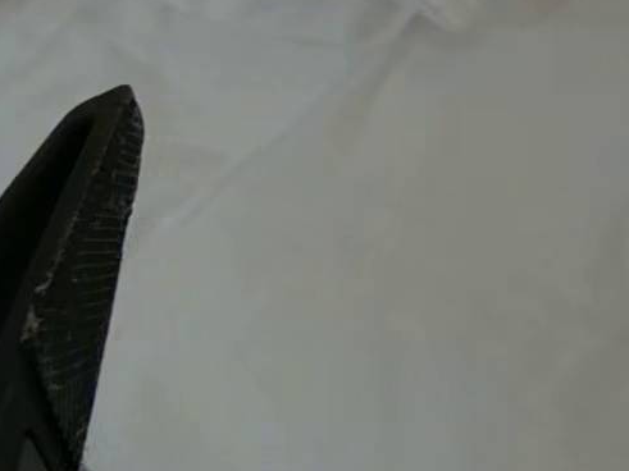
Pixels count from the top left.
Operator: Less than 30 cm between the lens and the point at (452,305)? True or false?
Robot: true
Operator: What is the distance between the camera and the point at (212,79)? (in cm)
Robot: about 28.8 cm
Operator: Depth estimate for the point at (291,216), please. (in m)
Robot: about 0.269 m
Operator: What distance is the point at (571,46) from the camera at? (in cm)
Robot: about 22.2 cm
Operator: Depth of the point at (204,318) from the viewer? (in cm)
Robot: about 28.9 cm
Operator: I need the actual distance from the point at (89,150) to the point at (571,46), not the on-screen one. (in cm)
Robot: about 15.9 cm
